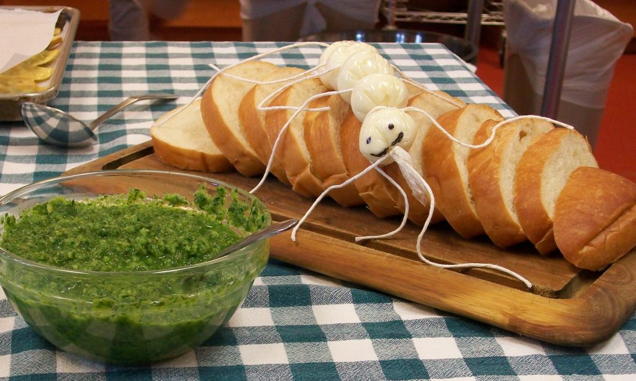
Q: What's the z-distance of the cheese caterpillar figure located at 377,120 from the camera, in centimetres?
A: It's 85.1 centimetres away.
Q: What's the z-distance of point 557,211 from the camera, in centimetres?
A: It's 83.7 centimetres away.
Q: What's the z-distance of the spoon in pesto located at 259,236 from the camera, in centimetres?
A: It's 71.2 centimetres away.
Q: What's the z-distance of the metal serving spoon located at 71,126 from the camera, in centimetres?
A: It's 108.0 centimetres away.
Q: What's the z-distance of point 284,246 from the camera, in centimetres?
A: It's 83.8 centimetres away.
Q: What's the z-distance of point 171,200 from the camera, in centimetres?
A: It's 79.1 centimetres away.
